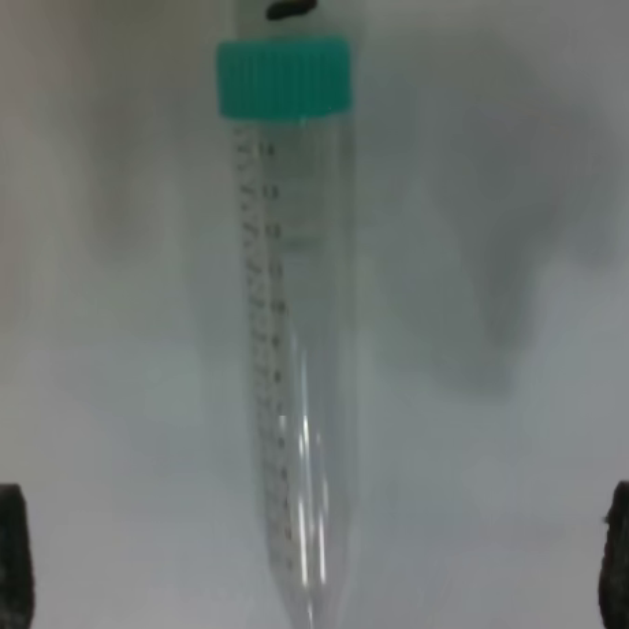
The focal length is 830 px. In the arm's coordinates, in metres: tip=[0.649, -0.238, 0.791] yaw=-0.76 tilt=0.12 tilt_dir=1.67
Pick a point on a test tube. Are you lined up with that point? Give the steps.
Test tube: at (290, 356)
Spot straight below the gripper: (318, 394)
Offset right in the image: about -0.005 m
Offset up in the image: about 0.009 m
Image right, in the arm's axes = (cos(yaw), sin(yaw)) = (cos(-0.76), sin(-0.76)) = (0.725, -0.689)
Image up, in the arm's axes = (-sin(yaw), cos(yaw)) = (0.689, 0.725)
Move = offset right * image right + offset up * image up = -0.005 * (0.725, -0.689) + 0.009 * (0.689, 0.725) = (0.003, 0.010) m
Target = tip + move = (0.649, -0.238) + (0.003, 0.010) = (0.652, -0.228) m
Length of the move = sqrt(0.003^2 + 0.010^2) = 0.010 m
Lined up (within 0.02 m)? 0.010 < 0.02, so yes
